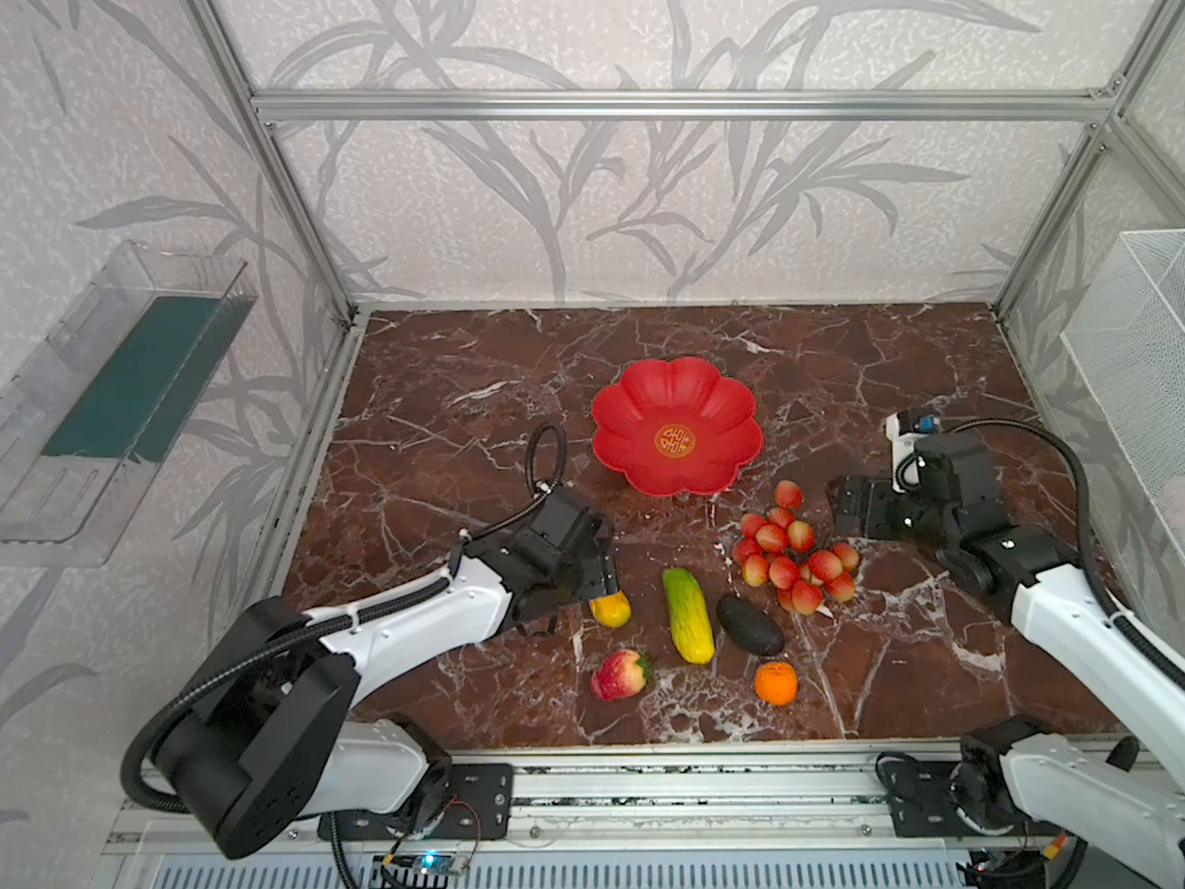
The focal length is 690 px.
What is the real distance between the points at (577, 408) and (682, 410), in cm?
16.6
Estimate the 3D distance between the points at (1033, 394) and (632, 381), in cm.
68.3
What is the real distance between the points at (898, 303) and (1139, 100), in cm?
46.0
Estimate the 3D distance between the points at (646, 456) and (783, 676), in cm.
36.2
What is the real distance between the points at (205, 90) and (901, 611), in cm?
112.2
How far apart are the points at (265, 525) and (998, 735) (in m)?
0.976
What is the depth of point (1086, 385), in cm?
88.2
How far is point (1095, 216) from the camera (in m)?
1.052
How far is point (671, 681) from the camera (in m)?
0.838
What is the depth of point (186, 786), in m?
0.429
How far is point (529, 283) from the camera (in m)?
1.239
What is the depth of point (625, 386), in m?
1.078
